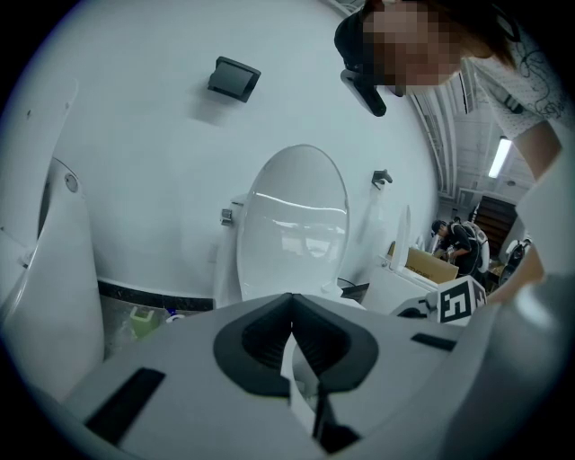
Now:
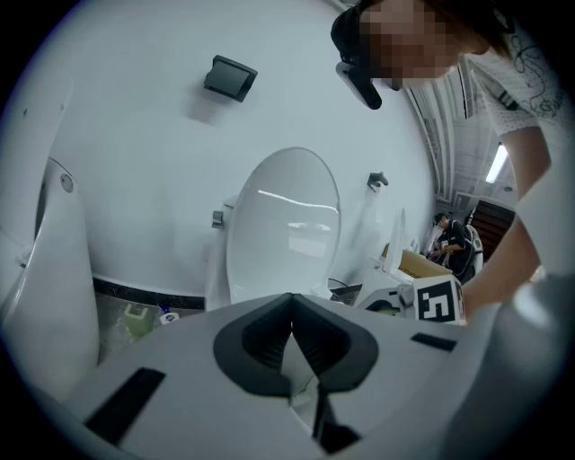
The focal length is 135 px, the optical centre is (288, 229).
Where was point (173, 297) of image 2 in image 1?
[180, 299]
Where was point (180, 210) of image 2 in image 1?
[186, 211]
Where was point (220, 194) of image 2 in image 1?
[228, 194]
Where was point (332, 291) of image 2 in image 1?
[342, 290]
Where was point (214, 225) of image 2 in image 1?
[223, 222]
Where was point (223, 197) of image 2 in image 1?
[231, 196]
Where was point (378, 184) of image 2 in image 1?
[383, 182]
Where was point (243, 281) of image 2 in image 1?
[253, 280]
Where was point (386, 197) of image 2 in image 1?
[391, 194]
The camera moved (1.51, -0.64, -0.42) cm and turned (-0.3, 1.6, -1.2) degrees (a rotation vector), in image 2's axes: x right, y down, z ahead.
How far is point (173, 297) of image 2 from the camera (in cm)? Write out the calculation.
Match in image 1: (180, 299)
Lens distortion: too large to triangulate
Depth by eye ~ 49.7 cm
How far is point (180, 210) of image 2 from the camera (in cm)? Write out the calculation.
Match in image 1: (186, 211)
Lens distortion: too large to triangulate
Depth by eye ~ 44.2 cm
